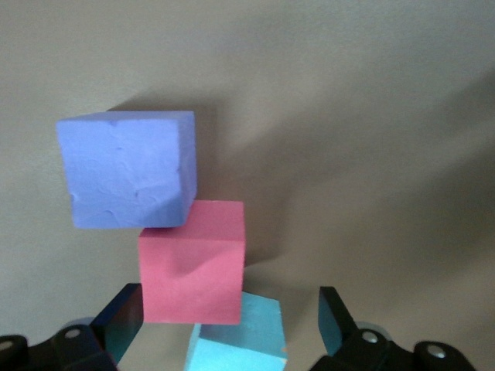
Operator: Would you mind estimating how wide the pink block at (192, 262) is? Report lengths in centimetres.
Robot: The pink block at (192, 262): about 6.0 cm.
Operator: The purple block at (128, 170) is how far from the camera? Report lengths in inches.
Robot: It's 6.1 in away.
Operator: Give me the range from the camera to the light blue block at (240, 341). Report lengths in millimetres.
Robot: I'd estimate 199 mm.
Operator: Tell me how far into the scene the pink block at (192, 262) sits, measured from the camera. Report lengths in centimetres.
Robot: Looks like 17.0 cm.
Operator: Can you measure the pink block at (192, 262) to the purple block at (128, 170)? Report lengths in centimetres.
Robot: I'd say 6.2 cm.
